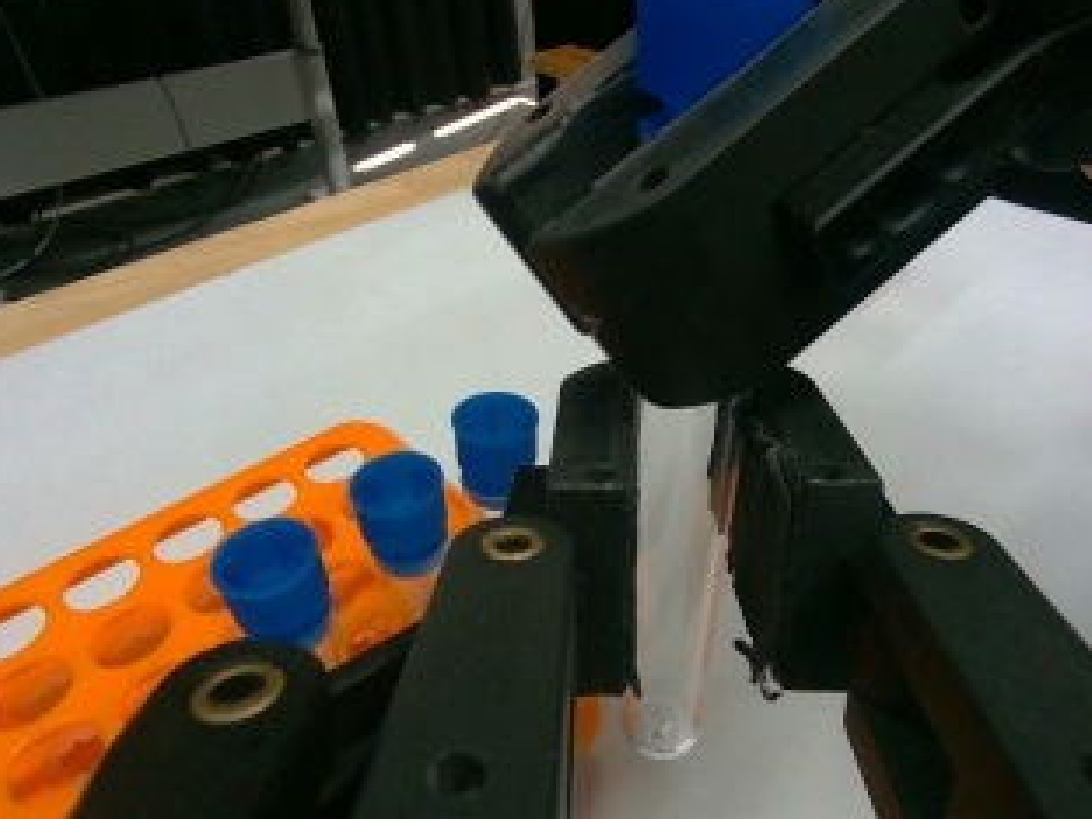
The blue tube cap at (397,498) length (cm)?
2.2
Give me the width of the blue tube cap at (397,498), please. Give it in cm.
1.5
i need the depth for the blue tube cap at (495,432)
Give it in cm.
14.3
